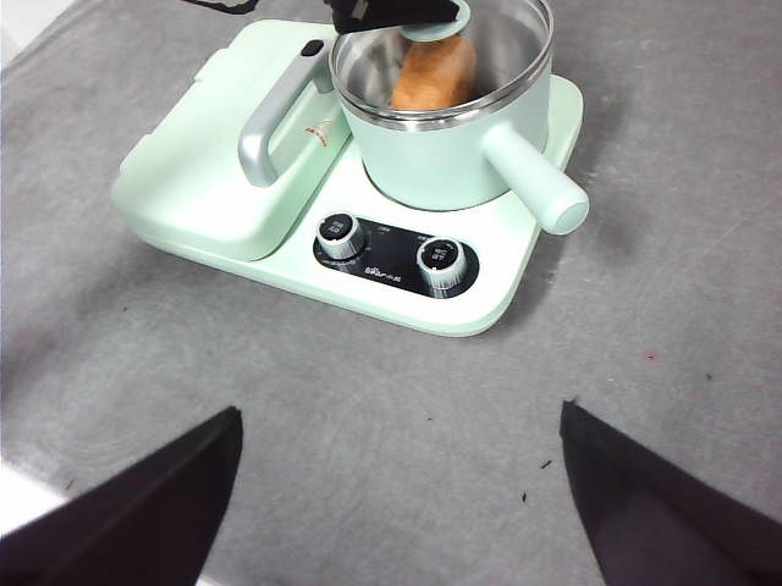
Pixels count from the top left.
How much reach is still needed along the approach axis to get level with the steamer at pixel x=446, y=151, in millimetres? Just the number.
270
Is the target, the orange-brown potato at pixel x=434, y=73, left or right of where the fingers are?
right
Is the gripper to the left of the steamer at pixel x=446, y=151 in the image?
Yes.
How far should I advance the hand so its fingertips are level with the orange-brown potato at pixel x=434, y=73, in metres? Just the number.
0.306
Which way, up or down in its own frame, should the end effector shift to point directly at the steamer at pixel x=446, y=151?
up
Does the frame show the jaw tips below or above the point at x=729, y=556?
Above.
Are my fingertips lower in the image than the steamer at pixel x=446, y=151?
Yes.
